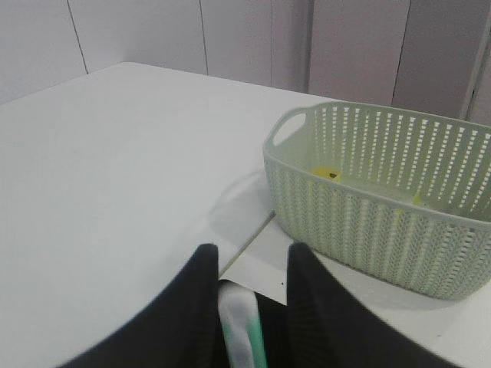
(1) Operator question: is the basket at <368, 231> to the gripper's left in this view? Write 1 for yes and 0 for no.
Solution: 0
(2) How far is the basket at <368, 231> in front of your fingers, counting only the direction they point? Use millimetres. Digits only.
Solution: 153
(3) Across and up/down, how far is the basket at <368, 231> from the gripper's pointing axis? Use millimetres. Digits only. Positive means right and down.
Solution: [90, 74]
